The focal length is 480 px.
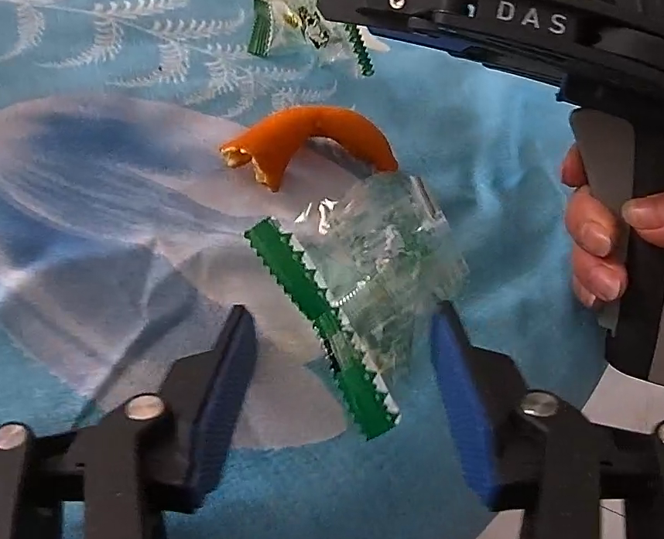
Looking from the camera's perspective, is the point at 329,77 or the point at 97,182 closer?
the point at 97,182

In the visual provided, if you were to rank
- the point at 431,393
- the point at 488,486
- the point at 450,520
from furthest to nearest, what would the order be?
the point at 431,393 > the point at 450,520 > the point at 488,486

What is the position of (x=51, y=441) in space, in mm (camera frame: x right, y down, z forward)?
(-50, 33, 72)

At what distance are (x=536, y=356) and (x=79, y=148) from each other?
0.17 metres

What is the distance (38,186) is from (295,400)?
0.09 m

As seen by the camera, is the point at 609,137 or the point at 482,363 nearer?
the point at 482,363

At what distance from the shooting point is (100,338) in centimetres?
9.7

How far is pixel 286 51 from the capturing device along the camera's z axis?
195 mm

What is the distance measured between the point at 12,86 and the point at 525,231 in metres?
0.21

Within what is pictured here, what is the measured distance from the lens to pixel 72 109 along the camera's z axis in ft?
0.41

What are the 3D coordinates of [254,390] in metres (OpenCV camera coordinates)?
(-0.018, 0.029, 0.109)

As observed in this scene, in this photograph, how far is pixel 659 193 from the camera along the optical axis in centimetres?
12.6

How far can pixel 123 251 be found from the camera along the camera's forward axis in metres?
0.11

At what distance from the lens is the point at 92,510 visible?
0.06 meters

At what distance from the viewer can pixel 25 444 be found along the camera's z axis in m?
0.07

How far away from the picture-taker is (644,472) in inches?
2.46
